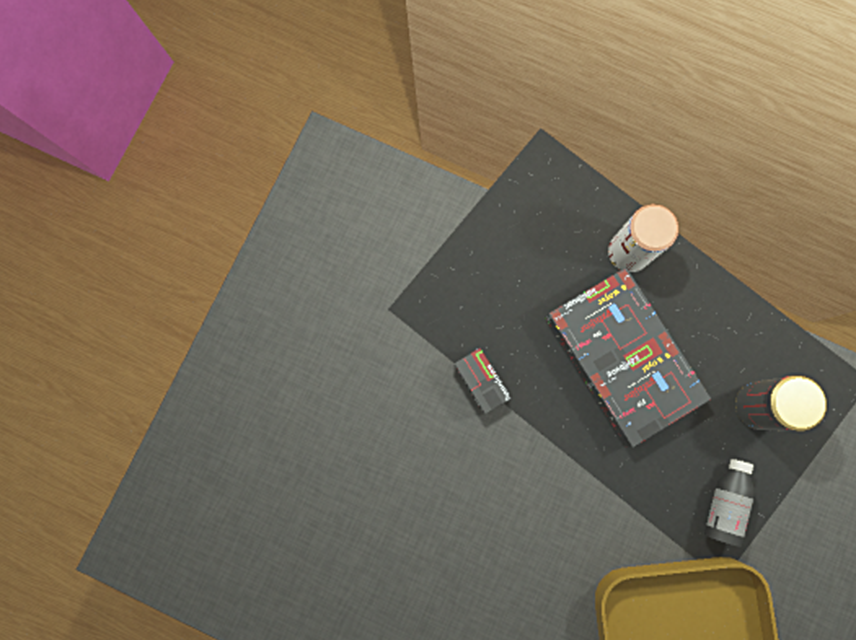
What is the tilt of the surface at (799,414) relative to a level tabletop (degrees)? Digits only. 0
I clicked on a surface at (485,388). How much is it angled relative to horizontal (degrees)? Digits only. 1
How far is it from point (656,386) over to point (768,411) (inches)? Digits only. 5.9
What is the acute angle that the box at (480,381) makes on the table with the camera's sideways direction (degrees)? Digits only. 59
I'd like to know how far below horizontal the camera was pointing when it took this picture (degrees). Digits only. 80
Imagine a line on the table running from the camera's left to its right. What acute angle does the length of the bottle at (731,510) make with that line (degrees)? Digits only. 73
